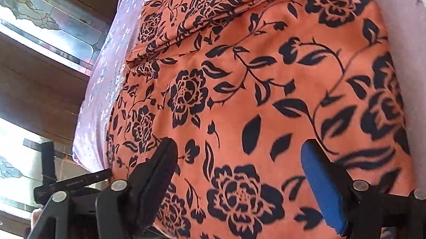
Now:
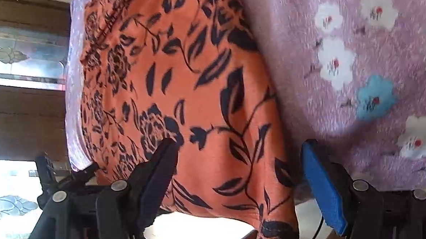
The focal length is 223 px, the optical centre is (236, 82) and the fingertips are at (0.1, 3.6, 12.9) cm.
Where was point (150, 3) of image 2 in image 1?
[259, 40]
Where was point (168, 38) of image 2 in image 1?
[286, 95]
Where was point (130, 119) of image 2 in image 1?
[197, 163]
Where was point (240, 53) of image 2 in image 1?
[403, 156]
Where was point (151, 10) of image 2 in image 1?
[260, 49]
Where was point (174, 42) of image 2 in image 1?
[295, 103]
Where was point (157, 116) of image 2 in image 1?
[250, 179]
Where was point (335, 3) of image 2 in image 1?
out of view
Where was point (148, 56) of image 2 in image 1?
[249, 104]
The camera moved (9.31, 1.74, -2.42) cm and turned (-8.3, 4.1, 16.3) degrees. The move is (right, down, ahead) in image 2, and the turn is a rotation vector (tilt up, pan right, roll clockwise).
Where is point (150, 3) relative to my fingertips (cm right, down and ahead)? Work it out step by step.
In image 1: (259, 40)
Lens distortion: too large to triangulate
Estimated depth ≈ 23.6 cm
Right of the camera ≈ -10.2 cm
Down from the camera ≈ -9.3 cm
Offset = (right, down, depth) - fingertips = (-10.2, -9.3, 23.6) - (0.1, 3.6, 12.9) = (-10.3, -12.9, 10.7) cm
If I closed now, would that point be between the fingertips? no
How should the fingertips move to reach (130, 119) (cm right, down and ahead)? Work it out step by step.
In image 1: (197, 163)
Lens distortion: too large to triangulate
Estimated depth ≈ 24.6 cm
Right of the camera ≈ -12.9 cm
Down from the camera ≈ 4.5 cm
Offset = (right, down, depth) - fingertips = (-12.9, 4.5, 24.6) - (0.1, 3.6, 12.9) = (-13.0, 0.9, 11.7) cm
If I closed now, would that point be between the fingertips? no
